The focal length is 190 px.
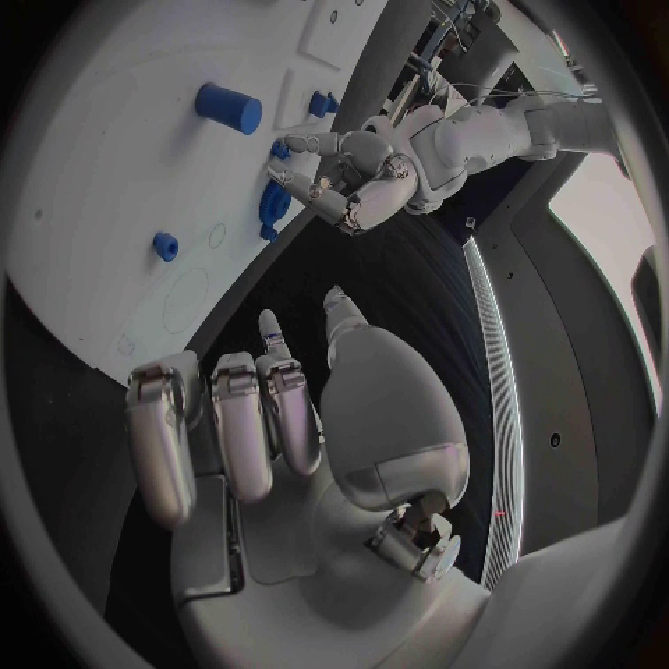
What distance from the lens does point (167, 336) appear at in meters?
0.146

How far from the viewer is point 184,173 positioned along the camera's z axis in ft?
0.258

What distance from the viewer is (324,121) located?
8.38 inches

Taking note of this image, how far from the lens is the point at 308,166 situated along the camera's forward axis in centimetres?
26.9

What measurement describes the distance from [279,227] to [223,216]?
165 millimetres

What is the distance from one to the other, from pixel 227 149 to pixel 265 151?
0.062 metres

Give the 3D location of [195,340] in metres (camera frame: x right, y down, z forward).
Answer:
(-0.173, 0.007, 0.208)

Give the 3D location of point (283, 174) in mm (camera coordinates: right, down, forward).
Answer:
(-48, -134, 168)

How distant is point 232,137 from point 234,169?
28 mm

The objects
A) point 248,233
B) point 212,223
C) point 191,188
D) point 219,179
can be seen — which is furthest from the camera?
point 248,233

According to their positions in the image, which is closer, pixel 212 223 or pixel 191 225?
pixel 191 225

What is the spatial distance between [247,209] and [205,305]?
0.339ft

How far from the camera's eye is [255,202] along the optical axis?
191 mm

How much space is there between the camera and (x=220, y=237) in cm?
16.3

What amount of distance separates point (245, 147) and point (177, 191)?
0.236 ft

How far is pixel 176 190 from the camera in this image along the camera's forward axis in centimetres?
8.0

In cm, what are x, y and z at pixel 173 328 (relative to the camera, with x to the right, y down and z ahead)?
(-15.6, -0.4, 15.0)

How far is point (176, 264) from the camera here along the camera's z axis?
117mm

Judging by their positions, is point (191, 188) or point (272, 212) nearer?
point (191, 188)

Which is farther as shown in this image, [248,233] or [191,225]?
[248,233]

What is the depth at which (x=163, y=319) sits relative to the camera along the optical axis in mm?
131

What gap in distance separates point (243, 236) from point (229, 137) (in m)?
0.117

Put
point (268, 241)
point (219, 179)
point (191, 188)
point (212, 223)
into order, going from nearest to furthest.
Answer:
point (191, 188), point (219, 179), point (212, 223), point (268, 241)
